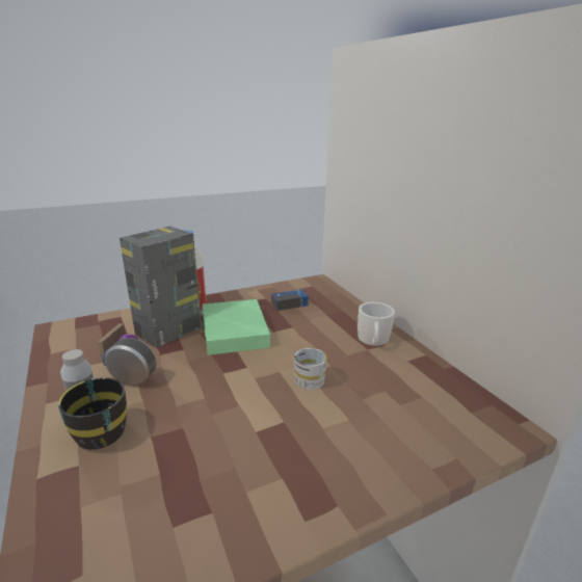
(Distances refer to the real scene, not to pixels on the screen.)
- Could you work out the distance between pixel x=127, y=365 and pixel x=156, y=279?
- 17.8cm.
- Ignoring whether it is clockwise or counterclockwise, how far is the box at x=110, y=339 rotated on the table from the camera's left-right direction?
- 78°.
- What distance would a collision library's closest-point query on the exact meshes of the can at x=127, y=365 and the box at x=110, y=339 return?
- 6.2cm.
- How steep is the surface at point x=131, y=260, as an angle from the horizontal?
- 90°.
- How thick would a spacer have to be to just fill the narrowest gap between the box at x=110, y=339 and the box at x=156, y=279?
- 2.4cm.
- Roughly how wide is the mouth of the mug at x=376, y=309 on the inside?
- 6.6cm.
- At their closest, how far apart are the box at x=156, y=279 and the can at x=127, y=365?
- 9.2cm.
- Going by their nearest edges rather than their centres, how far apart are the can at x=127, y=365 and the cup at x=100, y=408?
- 6.6cm.
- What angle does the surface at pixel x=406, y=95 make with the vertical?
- 0°.
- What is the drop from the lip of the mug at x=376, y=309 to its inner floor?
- 6.5cm.
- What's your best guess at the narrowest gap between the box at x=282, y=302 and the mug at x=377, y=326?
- 16.7cm.
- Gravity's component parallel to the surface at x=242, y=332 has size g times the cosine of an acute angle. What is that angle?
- 88°.
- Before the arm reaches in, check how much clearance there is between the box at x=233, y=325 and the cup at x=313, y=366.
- 10.6cm.
